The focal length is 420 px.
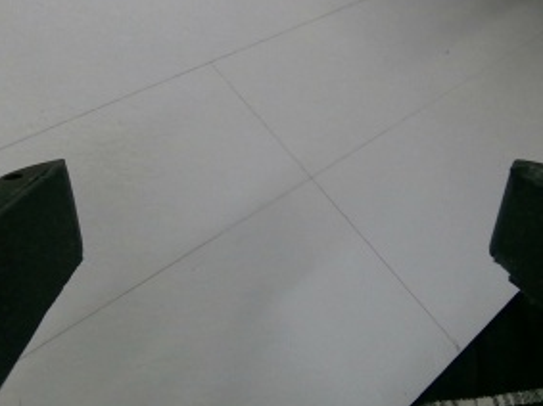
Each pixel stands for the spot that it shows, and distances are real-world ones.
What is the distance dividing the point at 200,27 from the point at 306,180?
0.396ft

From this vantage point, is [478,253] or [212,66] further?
[212,66]

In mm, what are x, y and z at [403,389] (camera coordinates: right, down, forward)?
(56, 79, 175)

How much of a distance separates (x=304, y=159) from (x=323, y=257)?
0.055m

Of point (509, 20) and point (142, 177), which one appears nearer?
point (142, 177)

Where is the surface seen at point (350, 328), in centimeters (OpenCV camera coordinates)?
(3.4, 5.5, 18.3)

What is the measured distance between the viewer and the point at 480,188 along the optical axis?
0.771 ft

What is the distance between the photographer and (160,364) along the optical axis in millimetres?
160

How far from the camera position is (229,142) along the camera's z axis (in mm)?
218

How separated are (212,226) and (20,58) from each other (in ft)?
0.463

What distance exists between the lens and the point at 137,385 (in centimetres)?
15.4

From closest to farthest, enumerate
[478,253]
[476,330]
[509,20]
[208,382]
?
[208,382], [476,330], [478,253], [509,20]

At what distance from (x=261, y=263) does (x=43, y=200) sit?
125 millimetres

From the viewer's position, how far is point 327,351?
6.93 inches

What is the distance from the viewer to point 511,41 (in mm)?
304

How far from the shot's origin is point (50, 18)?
236 millimetres

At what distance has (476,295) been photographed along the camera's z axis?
0.203 metres

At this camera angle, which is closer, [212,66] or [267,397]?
[267,397]

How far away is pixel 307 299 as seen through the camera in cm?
18.5

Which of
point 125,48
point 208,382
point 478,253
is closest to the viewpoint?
point 208,382

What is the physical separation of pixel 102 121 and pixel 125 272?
83 millimetres

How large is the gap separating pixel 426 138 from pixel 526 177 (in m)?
0.171

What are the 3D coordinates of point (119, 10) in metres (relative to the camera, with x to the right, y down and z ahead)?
(-0.092, -0.117, 0.249)
